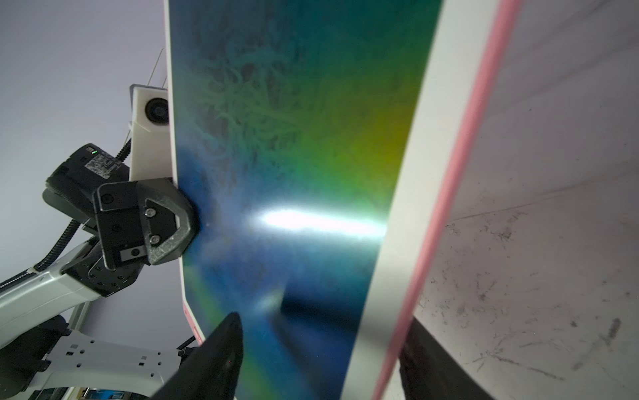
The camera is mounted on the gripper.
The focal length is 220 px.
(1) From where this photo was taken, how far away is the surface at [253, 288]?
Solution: The depth is 12.3 centimeters.
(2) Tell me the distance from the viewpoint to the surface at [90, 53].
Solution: I'd say 55.2 centimeters.
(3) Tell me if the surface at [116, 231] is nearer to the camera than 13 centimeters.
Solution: no
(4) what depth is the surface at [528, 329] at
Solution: It's about 15.7 centimeters away.
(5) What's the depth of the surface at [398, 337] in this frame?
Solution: Roughly 6.9 centimeters.
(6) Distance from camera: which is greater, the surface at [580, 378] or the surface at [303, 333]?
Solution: The surface at [580, 378] is the farther one.
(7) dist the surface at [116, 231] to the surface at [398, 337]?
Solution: Somewhere around 23.8 centimeters.
